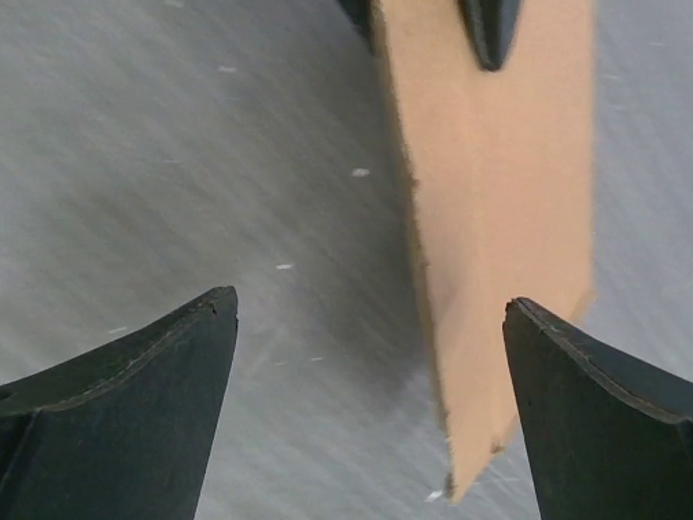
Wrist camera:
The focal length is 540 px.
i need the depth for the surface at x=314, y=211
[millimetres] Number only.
267

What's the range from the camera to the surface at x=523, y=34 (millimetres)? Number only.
181

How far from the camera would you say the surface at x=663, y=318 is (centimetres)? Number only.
38.5

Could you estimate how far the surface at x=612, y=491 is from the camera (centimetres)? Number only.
8.2

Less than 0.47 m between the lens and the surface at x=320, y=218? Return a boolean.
true

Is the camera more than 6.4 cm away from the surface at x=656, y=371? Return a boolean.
true

